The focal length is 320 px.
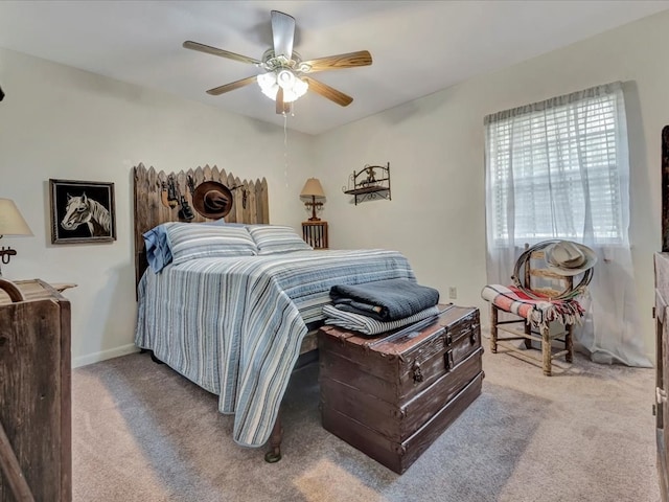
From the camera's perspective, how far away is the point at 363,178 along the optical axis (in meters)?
3.87

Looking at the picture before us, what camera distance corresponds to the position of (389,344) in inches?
53.8

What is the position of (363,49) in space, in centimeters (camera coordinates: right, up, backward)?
(22, 152, -239)

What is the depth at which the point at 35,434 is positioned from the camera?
0.59 metres

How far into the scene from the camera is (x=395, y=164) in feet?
11.6

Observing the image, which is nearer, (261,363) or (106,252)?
(261,363)

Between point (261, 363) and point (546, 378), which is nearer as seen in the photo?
point (261, 363)

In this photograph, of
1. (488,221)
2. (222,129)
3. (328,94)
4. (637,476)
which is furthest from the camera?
(222,129)

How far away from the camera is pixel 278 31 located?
2.00 m

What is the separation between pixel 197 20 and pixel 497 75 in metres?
2.42

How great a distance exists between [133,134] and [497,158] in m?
3.22

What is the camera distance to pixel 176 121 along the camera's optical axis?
3.09 meters

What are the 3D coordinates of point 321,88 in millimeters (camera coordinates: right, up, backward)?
(-97, 1202, -2338)

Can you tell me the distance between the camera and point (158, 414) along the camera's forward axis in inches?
70.0

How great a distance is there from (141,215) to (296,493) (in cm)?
260

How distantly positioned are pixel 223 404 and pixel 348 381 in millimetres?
639

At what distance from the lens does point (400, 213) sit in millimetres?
3531

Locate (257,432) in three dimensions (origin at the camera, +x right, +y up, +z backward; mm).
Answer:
(-331, -780, -1360)

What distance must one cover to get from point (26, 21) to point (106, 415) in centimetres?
246

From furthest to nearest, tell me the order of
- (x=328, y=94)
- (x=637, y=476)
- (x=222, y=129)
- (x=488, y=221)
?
(x=222, y=129), (x=488, y=221), (x=328, y=94), (x=637, y=476)

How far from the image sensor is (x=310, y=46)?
231 centimetres

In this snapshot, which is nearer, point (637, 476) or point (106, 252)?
point (637, 476)

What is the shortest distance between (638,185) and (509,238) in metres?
0.87
